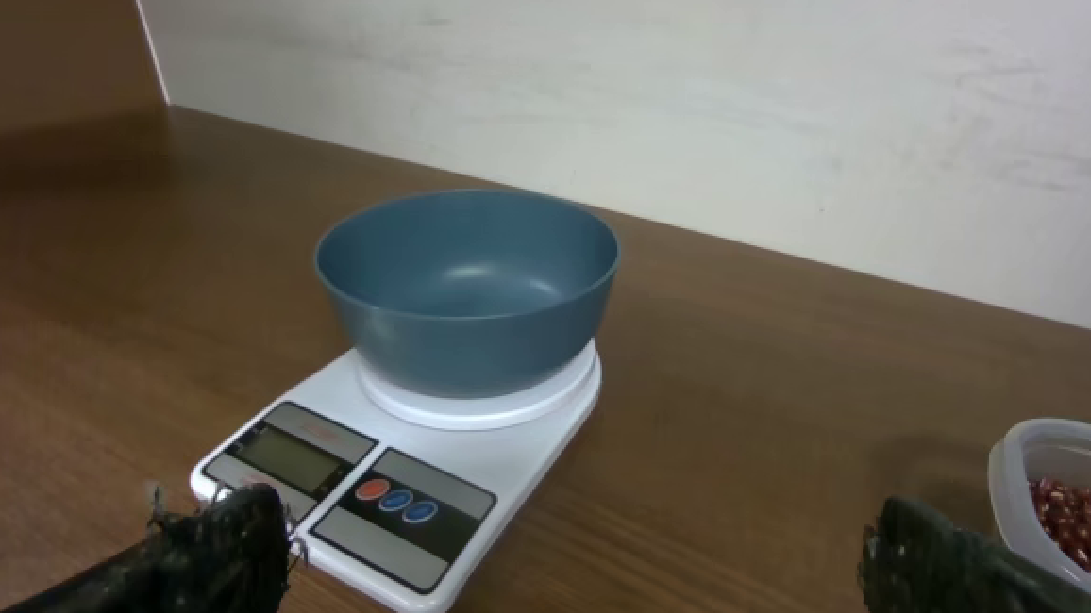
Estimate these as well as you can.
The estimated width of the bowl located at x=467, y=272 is 13.5cm.
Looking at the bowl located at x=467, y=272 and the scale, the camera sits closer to the scale.
